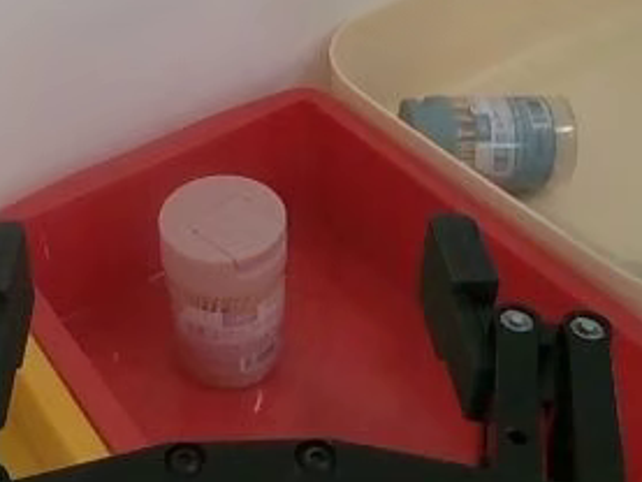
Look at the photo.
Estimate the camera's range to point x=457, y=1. about 0.530 metres
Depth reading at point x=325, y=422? about 0.392 metres
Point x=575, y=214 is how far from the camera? about 0.508 metres
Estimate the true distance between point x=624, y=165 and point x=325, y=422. about 0.251 metres
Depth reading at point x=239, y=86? about 0.456 metres
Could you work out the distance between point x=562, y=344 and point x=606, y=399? about 0.011 metres
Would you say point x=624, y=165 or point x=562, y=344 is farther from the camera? point x=624, y=165
